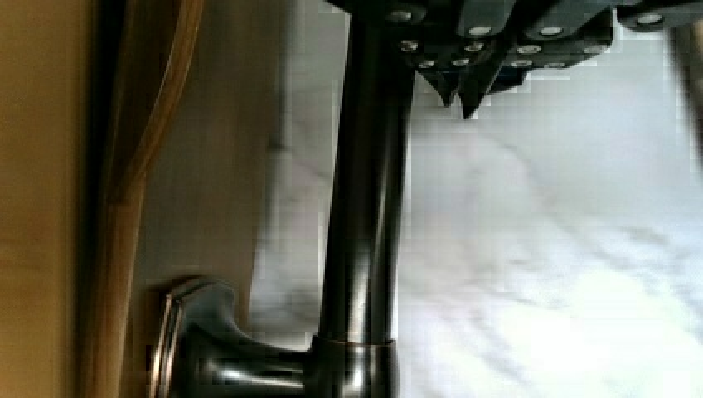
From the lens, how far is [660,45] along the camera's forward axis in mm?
226

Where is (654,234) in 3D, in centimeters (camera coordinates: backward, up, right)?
(-21.9, -1.7, 12.6)

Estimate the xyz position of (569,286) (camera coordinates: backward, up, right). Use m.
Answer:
(-0.219, -0.040, 0.090)

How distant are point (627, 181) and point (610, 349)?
71mm

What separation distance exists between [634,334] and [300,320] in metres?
0.142

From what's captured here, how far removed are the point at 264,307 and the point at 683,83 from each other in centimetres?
20.9

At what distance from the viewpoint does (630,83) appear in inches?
8.88

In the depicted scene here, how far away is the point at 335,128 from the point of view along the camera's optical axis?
0.234m

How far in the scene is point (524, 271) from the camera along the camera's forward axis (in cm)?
22.1

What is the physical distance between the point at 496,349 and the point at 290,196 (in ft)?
0.367

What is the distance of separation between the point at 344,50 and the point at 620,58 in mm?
123

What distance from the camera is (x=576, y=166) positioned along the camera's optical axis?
224 mm

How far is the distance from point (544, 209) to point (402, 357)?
3.51 inches

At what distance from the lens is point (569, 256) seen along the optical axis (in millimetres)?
221

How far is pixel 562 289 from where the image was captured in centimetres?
22.0

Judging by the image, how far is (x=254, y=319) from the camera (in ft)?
0.750

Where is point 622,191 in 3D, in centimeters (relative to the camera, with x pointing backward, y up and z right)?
(-22.1, 0.1, 11.4)

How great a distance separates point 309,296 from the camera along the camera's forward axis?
0.227 metres
